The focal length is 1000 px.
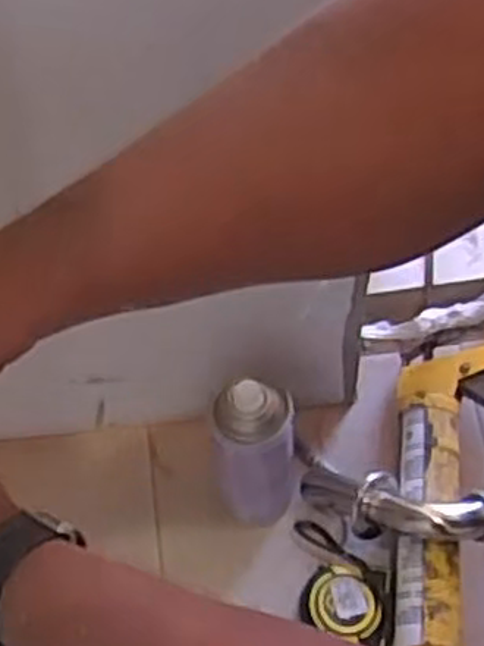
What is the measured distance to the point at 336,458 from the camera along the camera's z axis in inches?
36.59

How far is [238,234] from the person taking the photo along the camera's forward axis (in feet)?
1.319

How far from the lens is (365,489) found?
32.59 inches

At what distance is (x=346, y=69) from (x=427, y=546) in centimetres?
51.2

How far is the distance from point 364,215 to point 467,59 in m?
0.069

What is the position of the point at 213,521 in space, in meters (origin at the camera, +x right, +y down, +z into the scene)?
(-0.027, 0.183, 0.915)

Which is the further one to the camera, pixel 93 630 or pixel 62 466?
pixel 62 466

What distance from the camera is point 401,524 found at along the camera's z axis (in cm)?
79.8

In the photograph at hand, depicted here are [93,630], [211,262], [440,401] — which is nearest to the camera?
[93,630]

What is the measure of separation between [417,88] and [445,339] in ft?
1.955

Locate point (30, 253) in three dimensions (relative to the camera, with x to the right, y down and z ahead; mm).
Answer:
(-83, -27, 399)

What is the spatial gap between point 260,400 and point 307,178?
14.55 inches

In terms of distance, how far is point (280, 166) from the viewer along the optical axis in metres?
0.388

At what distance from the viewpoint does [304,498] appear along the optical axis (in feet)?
2.861

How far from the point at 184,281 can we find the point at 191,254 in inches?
0.57

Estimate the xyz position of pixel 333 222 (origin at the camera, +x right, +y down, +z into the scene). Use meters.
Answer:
(0.036, -0.039, 0.401)

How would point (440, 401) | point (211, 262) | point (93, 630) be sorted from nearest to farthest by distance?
point (93, 630), point (211, 262), point (440, 401)

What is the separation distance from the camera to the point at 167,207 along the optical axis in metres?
0.393

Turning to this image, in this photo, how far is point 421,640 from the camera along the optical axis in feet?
2.500

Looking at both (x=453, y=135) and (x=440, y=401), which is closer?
(x=453, y=135)

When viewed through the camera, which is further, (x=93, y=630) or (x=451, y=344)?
(x=451, y=344)

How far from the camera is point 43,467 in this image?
2.947ft

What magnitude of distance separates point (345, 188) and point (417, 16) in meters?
0.065
